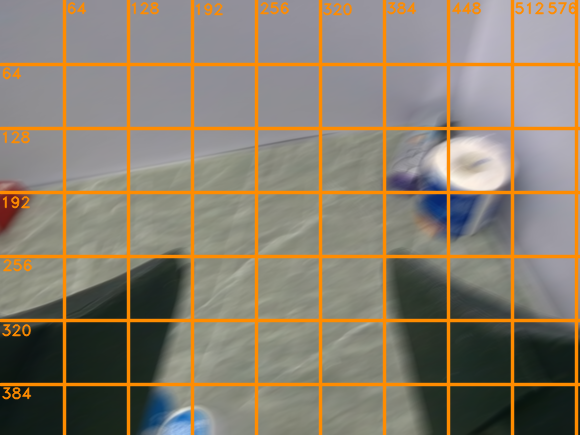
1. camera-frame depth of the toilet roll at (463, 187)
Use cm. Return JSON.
{"value_cm": 45.1}
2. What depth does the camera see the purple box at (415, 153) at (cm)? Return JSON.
{"value_cm": 58.7}
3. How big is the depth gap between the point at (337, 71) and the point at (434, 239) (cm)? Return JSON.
{"value_cm": 8.2}
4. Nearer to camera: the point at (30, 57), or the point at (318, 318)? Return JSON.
{"value": "point at (318, 318)"}
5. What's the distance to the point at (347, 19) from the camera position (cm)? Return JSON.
{"value_cm": 54.4}
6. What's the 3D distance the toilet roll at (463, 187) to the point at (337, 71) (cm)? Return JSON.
{"value_cm": 29.9}
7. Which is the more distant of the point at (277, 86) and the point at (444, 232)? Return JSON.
{"value": "point at (277, 86)"}
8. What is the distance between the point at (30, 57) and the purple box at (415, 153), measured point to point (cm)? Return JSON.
{"value_cm": 62.8}
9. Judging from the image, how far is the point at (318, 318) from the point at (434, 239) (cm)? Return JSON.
{"value_cm": 20.9}
